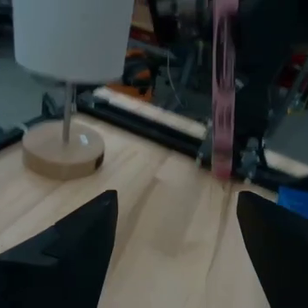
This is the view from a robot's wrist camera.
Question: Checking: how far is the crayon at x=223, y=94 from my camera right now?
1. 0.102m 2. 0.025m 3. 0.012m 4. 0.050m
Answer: 1.

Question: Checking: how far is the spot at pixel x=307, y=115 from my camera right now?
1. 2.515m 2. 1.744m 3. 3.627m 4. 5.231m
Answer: 3.

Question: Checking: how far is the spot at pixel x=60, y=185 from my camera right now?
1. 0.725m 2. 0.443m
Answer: 2.

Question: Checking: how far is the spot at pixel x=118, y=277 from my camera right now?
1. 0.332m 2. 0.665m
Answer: 1.

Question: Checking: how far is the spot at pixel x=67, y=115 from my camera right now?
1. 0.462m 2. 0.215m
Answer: 1.

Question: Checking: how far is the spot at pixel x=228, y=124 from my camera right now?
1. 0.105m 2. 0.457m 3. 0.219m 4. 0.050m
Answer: 1.

